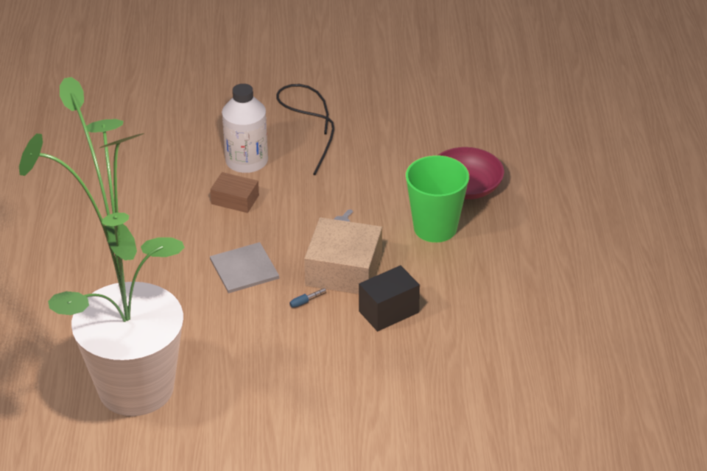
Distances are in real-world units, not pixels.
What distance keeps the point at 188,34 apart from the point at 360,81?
1.015 ft

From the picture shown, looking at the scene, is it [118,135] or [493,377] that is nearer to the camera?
[493,377]

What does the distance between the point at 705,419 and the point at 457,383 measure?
1.037ft

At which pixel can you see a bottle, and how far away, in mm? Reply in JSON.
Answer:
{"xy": [244, 131], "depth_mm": 2452}

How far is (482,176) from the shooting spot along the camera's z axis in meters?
2.488

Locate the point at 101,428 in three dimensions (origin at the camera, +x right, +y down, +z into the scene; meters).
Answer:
(-0.317, 0.243, 2.128)

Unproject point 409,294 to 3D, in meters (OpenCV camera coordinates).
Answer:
(0.074, 0.078, 2.245)

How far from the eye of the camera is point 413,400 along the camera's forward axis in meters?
2.162

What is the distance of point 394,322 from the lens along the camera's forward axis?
2.264 metres

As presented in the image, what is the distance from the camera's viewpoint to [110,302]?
2.121 m

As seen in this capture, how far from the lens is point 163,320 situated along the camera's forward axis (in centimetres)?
209.6

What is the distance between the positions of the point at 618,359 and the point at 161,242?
62.1 cm

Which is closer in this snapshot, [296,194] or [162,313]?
[162,313]

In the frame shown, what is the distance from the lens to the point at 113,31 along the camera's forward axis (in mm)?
2776

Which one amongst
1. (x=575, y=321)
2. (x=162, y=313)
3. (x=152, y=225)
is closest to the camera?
(x=162, y=313)

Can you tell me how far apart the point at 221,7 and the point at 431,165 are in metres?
0.621

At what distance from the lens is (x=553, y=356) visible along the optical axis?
222.0 cm

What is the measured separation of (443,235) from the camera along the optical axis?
2378 mm
